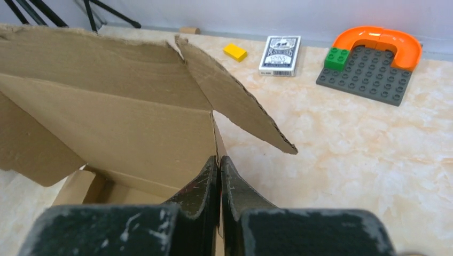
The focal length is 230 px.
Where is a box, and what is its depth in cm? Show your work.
Location: (279, 58)
Edge pixels: (263, 53), (297, 58)
Apparent size = √((297 - 263)² + (58 - 53)²) = 34 px
Physical size ≈ 6.6 cm
Depth = focal length × physical size / apparent size = 230 × 6.6 / 34 = 44.6 cm
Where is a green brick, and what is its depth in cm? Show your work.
Location: (335, 60)
Edge pixels: (334, 69), (338, 48)
Apparent size = √((338 - 334)² + (69 - 48)²) = 21 px
Physical size ≈ 3.7 cm
Depth = focal length × physical size / apparent size = 230 × 3.7 / 21 = 40.5 cm
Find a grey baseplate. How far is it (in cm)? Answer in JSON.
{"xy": [368, 79], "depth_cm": 36.8}
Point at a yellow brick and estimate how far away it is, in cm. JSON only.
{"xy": [233, 50], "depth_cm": 48.6}
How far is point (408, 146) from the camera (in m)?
0.316
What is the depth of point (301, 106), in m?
0.392
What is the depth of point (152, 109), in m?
0.157
